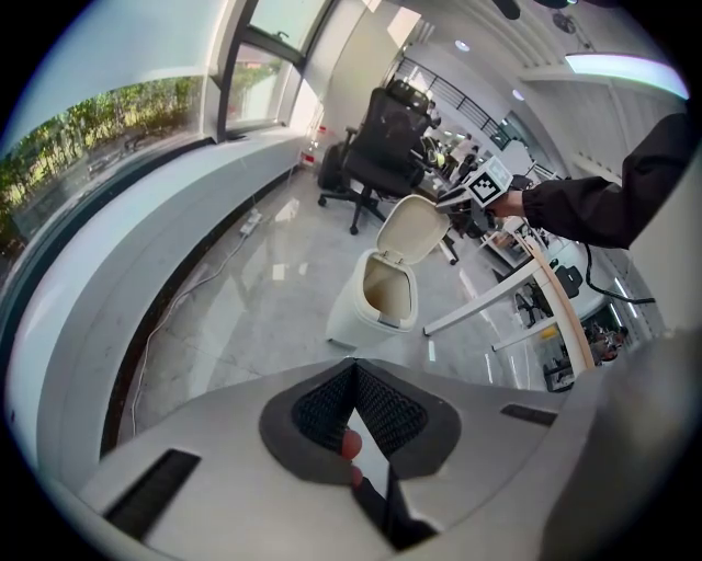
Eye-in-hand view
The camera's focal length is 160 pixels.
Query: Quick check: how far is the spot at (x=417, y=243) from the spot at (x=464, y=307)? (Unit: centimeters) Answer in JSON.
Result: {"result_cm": 50.9}
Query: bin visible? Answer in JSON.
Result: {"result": true}
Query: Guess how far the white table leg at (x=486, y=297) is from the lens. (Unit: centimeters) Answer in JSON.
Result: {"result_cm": 67.7}
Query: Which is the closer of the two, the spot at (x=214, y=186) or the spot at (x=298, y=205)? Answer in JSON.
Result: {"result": "spot at (x=214, y=186)"}
